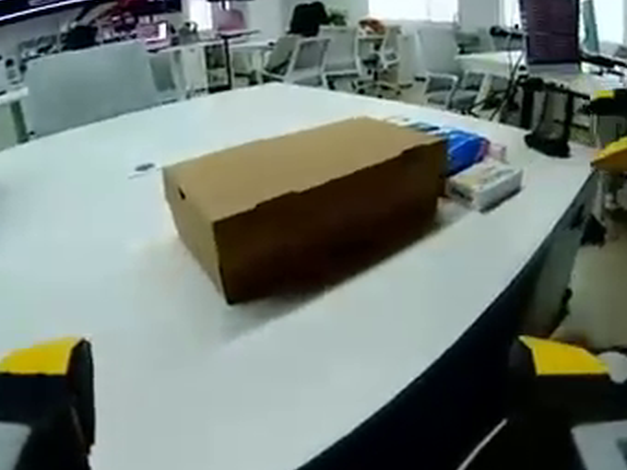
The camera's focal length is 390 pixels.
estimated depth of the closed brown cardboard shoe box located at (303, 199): 0.356 m
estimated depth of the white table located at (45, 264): 0.400 m
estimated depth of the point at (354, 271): 0.395 m
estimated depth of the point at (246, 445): 0.232 m
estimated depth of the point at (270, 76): 3.046 m
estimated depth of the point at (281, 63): 2.922 m
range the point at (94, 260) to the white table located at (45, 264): 0.073 m
